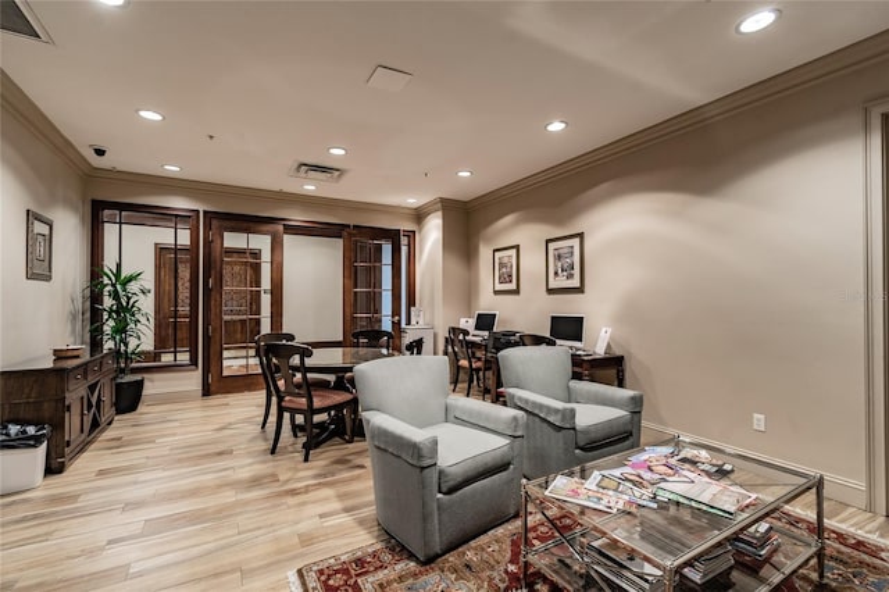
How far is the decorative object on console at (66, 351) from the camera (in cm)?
332.4
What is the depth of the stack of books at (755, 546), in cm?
176.1
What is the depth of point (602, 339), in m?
4.035
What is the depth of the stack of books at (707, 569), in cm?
162.2
